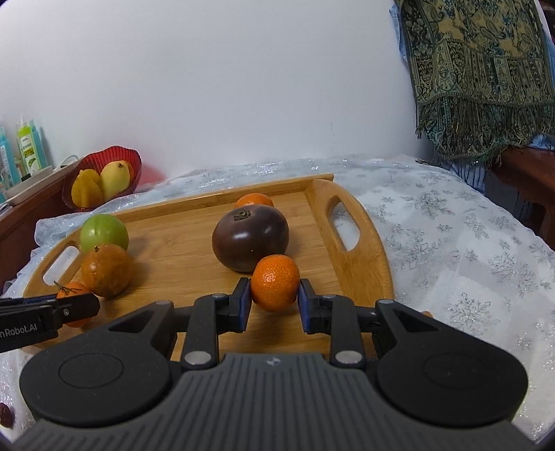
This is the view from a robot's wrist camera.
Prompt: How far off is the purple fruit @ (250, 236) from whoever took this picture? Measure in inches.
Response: The purple fruit @ (250, 236) appears at a camera distance of 7.7 in.

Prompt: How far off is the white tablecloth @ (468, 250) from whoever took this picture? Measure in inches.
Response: The white tablecloth @ (468, 250) appears at a camera distance of 8.0 in.

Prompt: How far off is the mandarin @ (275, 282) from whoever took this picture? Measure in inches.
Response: The mandarin @ (275, 282) appears at a camera distance of 5.2 in.

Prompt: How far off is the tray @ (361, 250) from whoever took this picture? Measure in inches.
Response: The tray @ (361, 250) appears at a camera distance of 7.4 in.

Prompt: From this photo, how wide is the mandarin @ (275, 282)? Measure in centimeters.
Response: The width across the mandarin @ (275, 282) works out to 2.6 cm.

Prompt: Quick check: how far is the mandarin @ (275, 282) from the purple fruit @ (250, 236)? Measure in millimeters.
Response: The purple fruit @ (250, 236) lies at a distance from the mandarin @ (275, 282) of about 70 mm.

